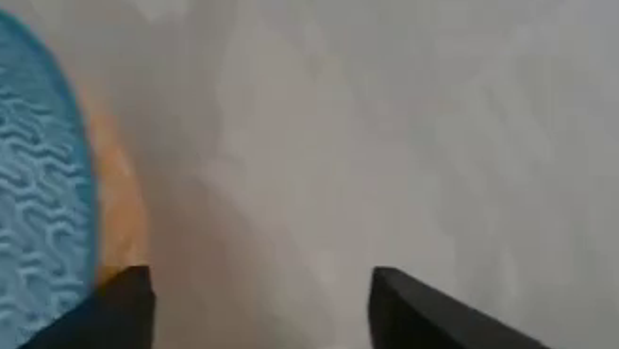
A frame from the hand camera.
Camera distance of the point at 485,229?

14.4 cm.

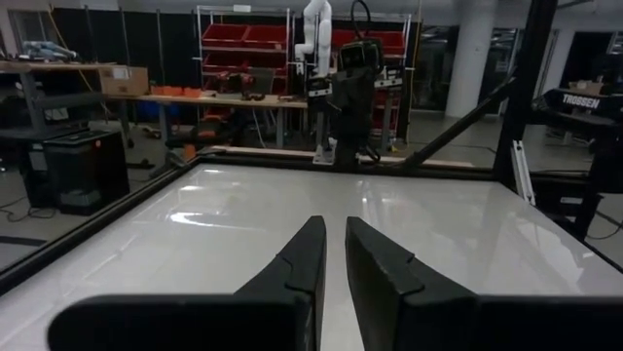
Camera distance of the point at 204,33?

381.4 cm.

